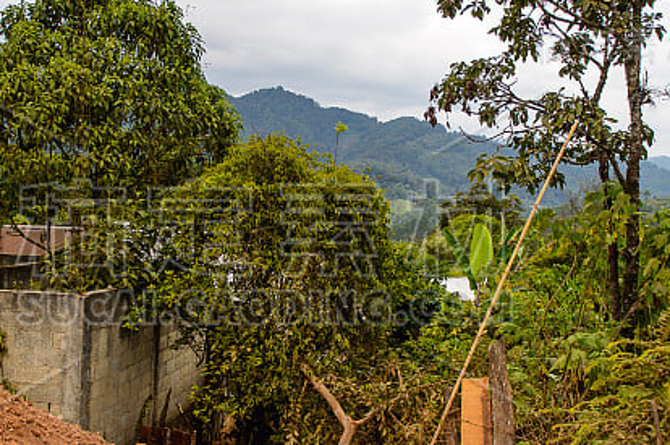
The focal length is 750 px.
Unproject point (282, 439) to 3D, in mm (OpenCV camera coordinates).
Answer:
(-526, 2138, 7280)

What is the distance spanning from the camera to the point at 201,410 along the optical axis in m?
7.80

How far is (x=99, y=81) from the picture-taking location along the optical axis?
9.12 metres

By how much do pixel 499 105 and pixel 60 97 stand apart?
5061mm

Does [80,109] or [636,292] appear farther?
[80,109]

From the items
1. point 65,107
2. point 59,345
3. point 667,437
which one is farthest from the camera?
point 65,107

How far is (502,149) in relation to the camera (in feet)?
23.7

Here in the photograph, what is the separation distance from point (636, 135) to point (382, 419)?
3.42 metres

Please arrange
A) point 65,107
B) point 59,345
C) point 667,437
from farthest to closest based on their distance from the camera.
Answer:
point 65,107 → point 59,345 → point 667,437

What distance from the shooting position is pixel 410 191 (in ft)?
47.6

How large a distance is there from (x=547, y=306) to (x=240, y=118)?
6.13 metres

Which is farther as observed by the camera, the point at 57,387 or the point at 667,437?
the point at 57,387

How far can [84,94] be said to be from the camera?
8.83 m

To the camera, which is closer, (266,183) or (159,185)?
(266,183)

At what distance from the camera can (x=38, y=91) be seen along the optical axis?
8.71 meters

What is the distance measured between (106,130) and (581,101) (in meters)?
5.40

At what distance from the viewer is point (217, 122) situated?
1056 centimetres

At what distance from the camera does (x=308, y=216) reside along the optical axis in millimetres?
7513

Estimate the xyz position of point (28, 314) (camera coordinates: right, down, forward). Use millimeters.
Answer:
(-3011, 903, 7055)

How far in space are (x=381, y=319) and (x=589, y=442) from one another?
151 inches

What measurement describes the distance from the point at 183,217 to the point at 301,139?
149 cm

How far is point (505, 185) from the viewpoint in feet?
22.7

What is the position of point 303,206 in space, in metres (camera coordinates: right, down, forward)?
(-0.33, -0.16, 7.55)
